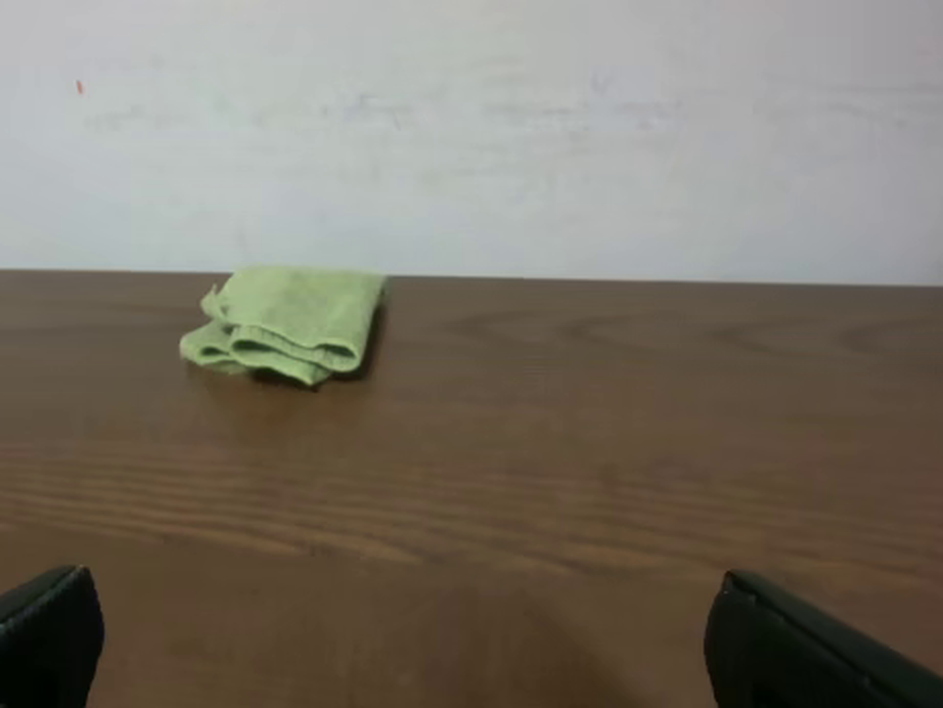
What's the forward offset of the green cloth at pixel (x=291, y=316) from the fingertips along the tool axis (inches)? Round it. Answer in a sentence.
The approach-axis offset between the TCP and the green cloth at pixel (x=291, y=316) is 15 inches.

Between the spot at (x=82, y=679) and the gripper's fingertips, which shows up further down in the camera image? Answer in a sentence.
The spot at (x=82, y=679) is further down in the camera image.

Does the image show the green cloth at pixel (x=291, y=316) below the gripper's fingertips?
No.

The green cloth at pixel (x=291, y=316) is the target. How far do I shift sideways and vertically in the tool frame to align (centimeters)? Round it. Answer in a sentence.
The sideways and vertical offset from the gripper's axis to the green cloth at pixel (x=291, y=316) is 8 centimeters to the left and 10 centimeters down.

